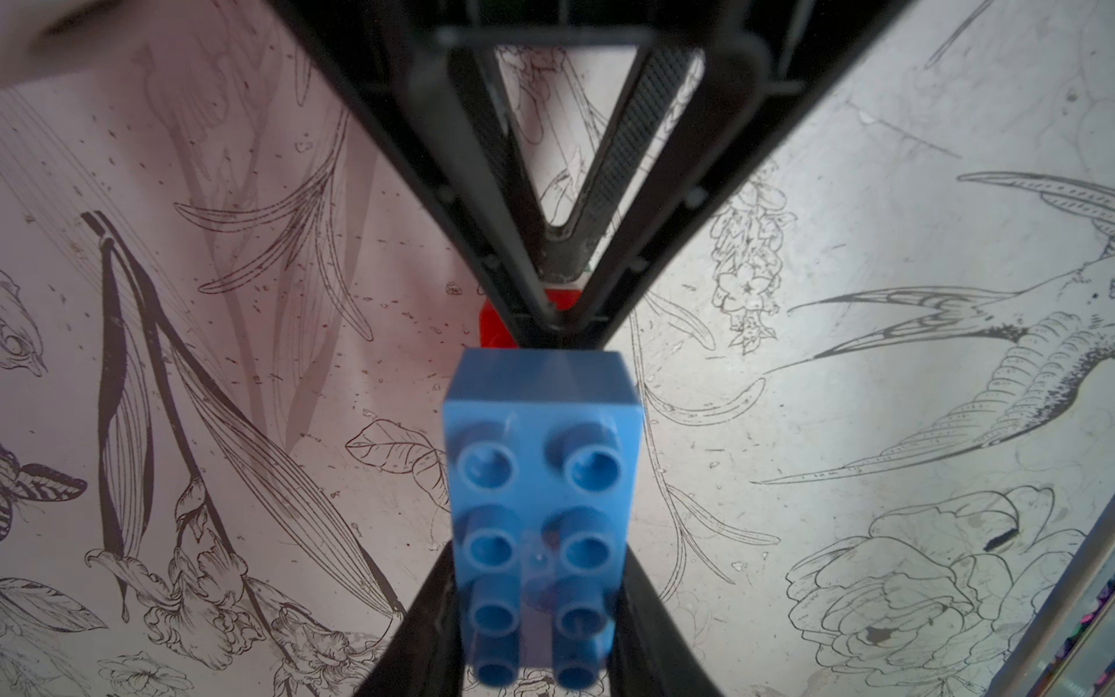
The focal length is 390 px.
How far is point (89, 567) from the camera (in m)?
0.23
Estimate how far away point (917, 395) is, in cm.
16.1
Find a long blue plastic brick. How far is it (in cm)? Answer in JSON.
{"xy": [543, 412], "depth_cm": 6.0}
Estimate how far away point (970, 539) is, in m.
0.19
